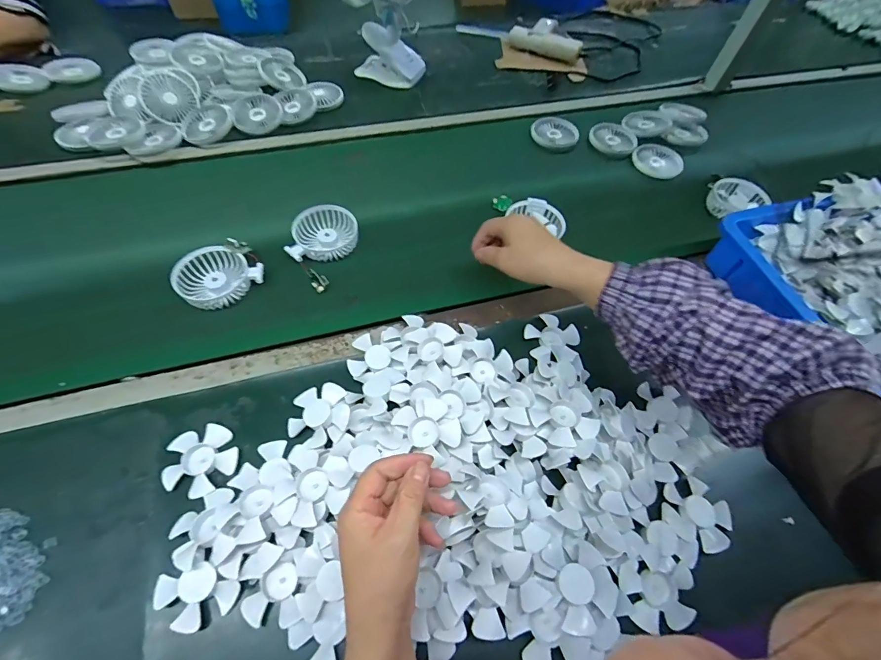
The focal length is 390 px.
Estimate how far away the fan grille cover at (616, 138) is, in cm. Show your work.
Opposite edges: (588, 139), (637, 139)
Actual span ≈ 9.5 cm
Apparent span = 637 - 588 = 49 px
Depth = focal length * actual span / apparent span = 390 * 9.5 / 49 = 75.6 cm
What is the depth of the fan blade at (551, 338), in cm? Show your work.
Opposite edges: (523, 336), (580, 336)
Actual span ≈ 7.3 cm
Apparent span = 580 - 523 = 57 px
Depth = focal length * actual span / apparent span = 390 * 7.3 / 57 = 49.9 cm
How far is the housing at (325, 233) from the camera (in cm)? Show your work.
Opposite edges: (291, 233), (358, 233)
Actual span ≈ 9.8 cm
Apparent span = 358 - 291 = 67 px
Depth = focal length * actual span / apparent span = 390 * 9.8 / 67 = 57.0 cm
